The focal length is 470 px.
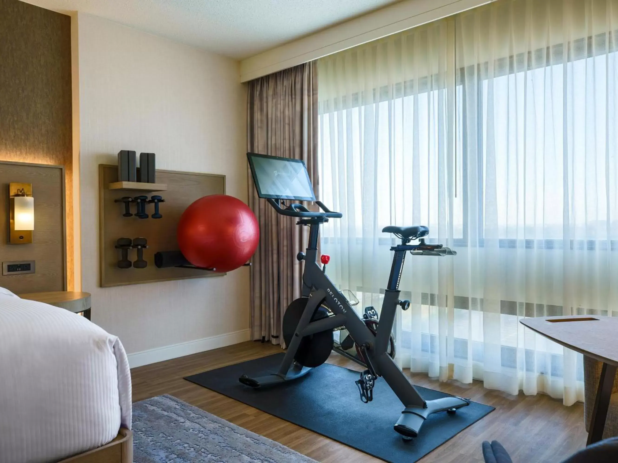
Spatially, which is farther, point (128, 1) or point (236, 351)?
point (236, 351)

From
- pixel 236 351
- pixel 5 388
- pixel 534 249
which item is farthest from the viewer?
pixel 236 351

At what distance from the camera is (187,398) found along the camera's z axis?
9.78ft

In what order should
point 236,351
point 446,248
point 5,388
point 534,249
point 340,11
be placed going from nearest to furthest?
point 5,388 → point 446,248 → point 534,249 → point 340,11 → point 236,351

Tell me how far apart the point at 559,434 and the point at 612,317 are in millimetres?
1136

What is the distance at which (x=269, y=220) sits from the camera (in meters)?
4.32

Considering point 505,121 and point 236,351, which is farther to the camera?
point 236,351

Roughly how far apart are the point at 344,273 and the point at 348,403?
129cm

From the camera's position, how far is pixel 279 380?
10.2ft

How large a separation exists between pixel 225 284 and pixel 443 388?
2.16 m

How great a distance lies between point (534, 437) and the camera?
2334 mm

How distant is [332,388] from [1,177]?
256 cm

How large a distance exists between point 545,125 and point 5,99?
3499 mm

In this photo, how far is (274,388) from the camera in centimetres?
309

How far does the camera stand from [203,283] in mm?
4196

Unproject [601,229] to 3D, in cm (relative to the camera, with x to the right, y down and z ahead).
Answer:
(168, -1, 266)

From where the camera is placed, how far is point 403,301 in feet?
8.32

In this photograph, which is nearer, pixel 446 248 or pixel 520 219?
pixel 446 248

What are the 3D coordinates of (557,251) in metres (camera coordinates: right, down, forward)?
(1.50, 0.12, 2.81)

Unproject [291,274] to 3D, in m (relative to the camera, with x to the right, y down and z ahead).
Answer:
(-0.15, 0.37, 4.11)

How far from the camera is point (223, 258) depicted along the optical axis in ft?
11.2

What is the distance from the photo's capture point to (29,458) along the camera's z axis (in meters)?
1.20

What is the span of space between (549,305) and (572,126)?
1075 millimetres
